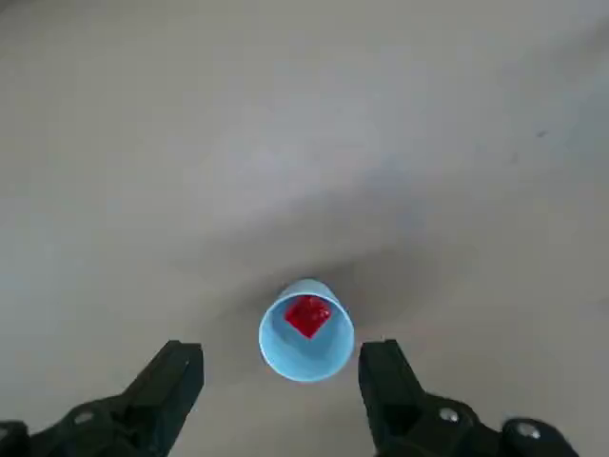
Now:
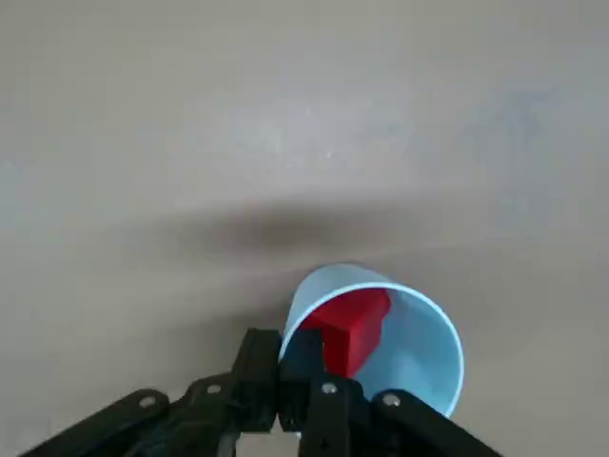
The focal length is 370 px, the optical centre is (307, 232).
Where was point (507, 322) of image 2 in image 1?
[411, 291]
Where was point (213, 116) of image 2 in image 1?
[212, 210]
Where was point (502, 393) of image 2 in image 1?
[420, 335]
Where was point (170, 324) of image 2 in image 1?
[213, 332]
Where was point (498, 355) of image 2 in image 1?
[411, 313]
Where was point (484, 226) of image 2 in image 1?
[383, 238]
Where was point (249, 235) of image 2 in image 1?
[247, 272]
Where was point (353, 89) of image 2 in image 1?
[287, 178]
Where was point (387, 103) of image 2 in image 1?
[308, 181]
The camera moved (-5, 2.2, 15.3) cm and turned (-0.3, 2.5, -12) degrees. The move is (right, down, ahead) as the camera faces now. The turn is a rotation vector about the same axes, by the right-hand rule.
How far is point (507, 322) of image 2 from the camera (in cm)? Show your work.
In image 1: (411, 291)
Lens distortion: small
Without the rotation = (411, 291) rotated by (0.3, -2.5, 12) degrees = (380, 307)
Shift in x = 380 - 507 = -127 px
Pixels from centre = 380 - 307 = 73 px
Depth = (focal length * move right - pixels from centre * move ahead) / shift = (370 * (-5) - 73 * 15.3) / (-127) = (-1850 - 1116.9) / (-127) = -2966.9 / (-127) = 23.4 cm
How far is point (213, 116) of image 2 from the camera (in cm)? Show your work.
In image 1: (212, 210)
Lens distortion: small
Without the rotation = (212, 210) rotated by (0.3, -2.5, 12) degrees = (202, 187)
Shift in y = 187 - 116 = 71 px
Pixels from centre = 187 - 232 = -45 px
Depth = (focal length * move down - pixels from centre * move ahead) / shift = (370 * 2.2 - (-45) * 15.3) / 71 = (814 - (-688.5)) / 71 = 1502.5 / 71 = 21.2 cm
